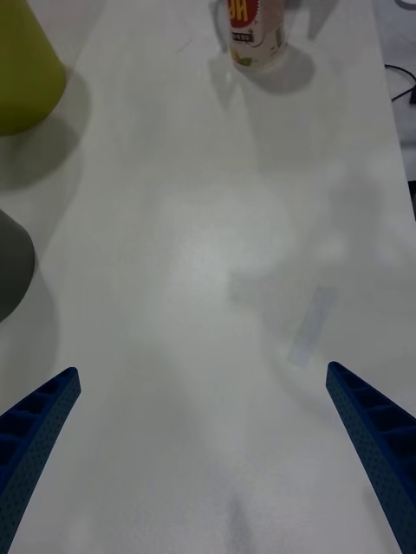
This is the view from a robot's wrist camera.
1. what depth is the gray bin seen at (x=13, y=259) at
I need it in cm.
37.8 cm
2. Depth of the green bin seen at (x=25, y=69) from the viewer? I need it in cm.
43.0 cm
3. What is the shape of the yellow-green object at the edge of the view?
It appears rounded, with sides that taper like a cup or bucket.
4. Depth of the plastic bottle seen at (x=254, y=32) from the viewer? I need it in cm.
37.1 cm
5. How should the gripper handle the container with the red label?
It should grasp the container gently around its sides and keep it upright.
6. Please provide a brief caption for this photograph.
Gripper above a white tabletop
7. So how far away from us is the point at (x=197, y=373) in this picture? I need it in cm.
33.6 cm
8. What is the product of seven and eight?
Fifty-six
